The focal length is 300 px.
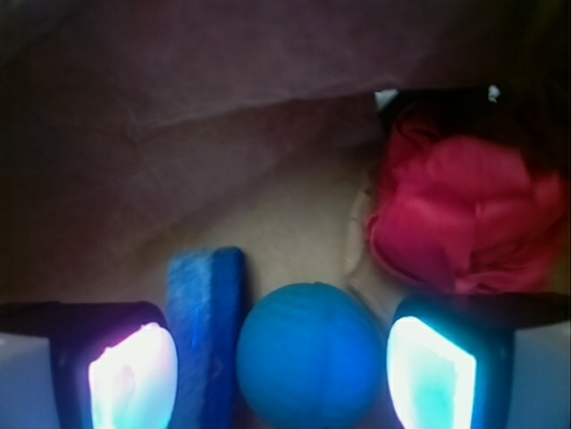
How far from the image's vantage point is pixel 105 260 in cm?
11.8

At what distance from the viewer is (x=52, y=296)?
0.378 ft

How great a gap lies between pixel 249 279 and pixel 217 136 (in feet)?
0.202

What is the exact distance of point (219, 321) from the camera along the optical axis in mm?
95

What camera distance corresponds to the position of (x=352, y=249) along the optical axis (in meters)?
0.106

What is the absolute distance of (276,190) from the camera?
4.71 inches

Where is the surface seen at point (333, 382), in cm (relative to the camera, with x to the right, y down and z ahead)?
(1.7, 4.5, 7.9)

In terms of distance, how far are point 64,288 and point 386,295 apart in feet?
0.412

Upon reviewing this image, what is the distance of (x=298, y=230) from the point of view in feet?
0.378

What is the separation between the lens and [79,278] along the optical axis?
116 millimetres

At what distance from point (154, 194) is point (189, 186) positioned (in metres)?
0.016

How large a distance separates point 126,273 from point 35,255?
0.045 meters

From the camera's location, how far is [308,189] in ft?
0.390

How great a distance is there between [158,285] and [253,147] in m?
0.067

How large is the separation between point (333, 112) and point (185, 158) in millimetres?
65

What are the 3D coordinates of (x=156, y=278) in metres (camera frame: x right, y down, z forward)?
(-0.045, 0.023, 0.115)

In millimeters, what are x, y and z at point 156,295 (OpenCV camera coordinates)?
(-44, 30, 113)

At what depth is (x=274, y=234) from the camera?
4.56 inches
